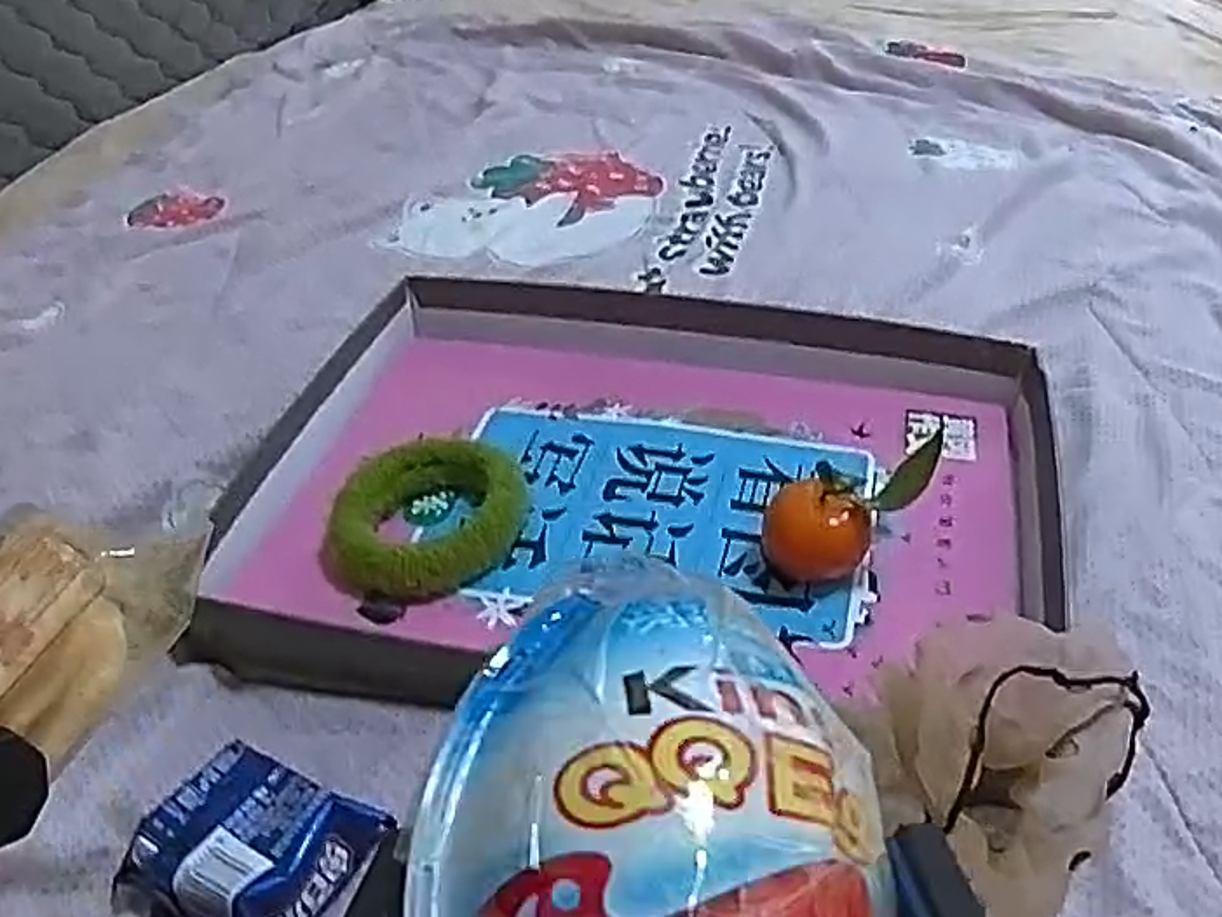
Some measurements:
### From this photo, how wide is the small orange at (x=818, y=527)?
[A] 4 cm
[B] 7 cm
[A]

### What's the camera's distance to the small orange at (x=818, y=527)?
[A] 37 cm
[B] 20 cm
[A]

